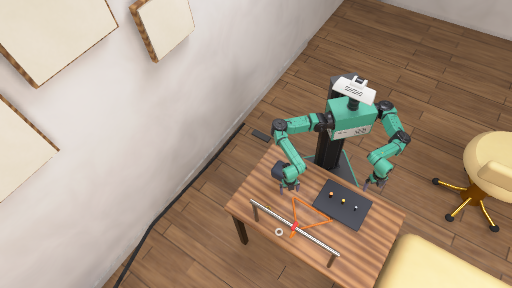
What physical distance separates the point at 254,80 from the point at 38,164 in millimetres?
2080

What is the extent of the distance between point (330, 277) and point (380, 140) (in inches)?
68.73

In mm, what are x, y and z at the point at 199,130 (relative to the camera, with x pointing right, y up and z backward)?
(-480, 115, -2773)

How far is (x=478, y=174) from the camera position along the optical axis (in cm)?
217.0

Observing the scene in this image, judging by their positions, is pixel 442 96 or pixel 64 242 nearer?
pixel 64 242

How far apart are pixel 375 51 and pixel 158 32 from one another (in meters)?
2.81

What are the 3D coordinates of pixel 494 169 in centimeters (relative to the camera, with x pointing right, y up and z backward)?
(149.9, -16.0, -205.0)

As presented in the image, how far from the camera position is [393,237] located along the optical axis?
186.2 centimetres

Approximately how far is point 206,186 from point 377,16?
305.2cm

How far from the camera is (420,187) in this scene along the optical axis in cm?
284.4

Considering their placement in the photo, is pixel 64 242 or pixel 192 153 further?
pixel 192 153

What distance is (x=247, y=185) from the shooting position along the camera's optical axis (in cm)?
210.1

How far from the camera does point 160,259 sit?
2.65 m

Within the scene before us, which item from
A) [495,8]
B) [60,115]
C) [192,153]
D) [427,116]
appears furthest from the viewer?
[495,8]

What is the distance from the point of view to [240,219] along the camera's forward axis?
1.99 m

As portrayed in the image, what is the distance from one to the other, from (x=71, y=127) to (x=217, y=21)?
120.9 centimetres

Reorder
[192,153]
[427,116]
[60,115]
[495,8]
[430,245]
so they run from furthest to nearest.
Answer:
[495,8]
[427,116]
[192,153]
[430,245]
[60,115]

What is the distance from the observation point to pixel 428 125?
10.459ft

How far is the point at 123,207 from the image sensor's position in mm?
2371

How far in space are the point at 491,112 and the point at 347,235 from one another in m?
2.39

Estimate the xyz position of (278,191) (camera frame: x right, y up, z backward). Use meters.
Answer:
(0.142, -0.301, -2.064)

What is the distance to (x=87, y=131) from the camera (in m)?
1.79

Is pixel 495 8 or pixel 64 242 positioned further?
pixel 495 8
